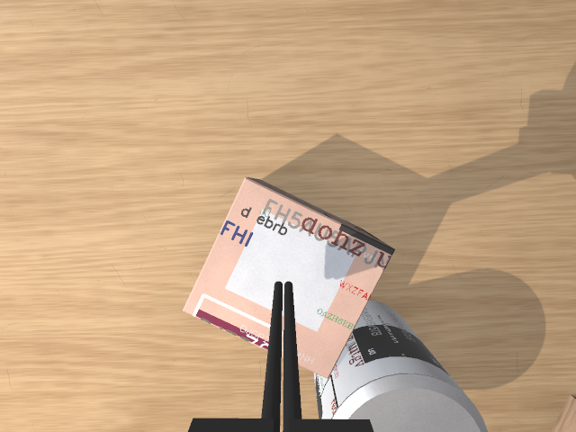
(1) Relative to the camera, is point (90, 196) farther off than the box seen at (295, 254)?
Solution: yes
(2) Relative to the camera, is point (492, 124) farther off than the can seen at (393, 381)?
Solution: yes
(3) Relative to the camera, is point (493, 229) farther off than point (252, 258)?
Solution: yes
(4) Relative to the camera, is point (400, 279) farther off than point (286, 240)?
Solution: yes
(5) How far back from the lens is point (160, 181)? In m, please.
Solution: ~0.255 m
